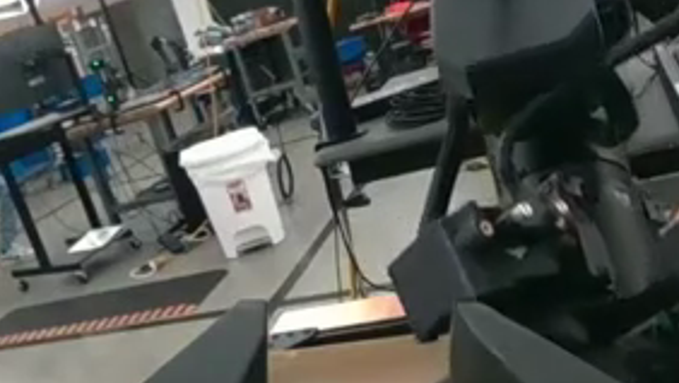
### How far is the spot at (244, 104) from where the picture was taken?
1) 165.8 cm
2) 975.3 cm
3) 540.3 cm
4) 299.3 cm
3)

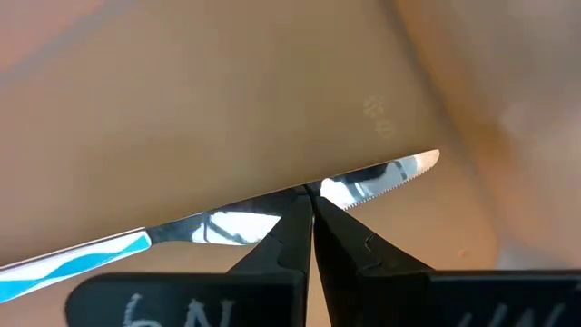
### How far is the spot at (210, 106) from where the picture was taken?
1) 9.9 cm
2) 21.6 cm
1)

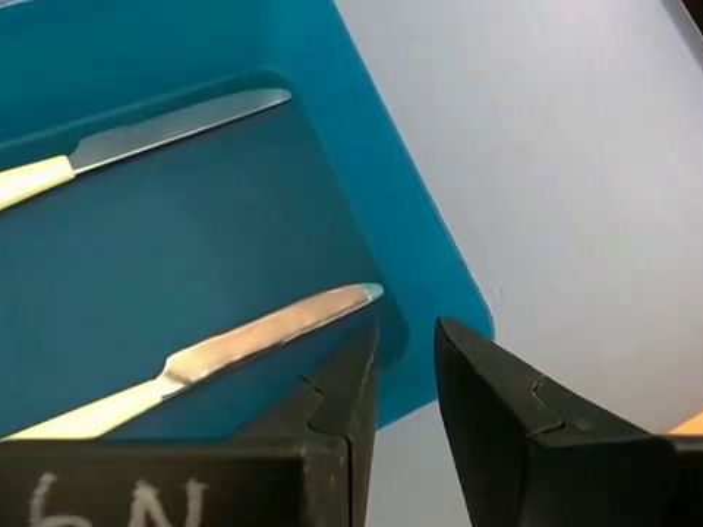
### How far is the spot at (498, 404) from where the picture was taken?
1) 3.3 cm
2) 1.5 cm
3) 6.9 cm
3)

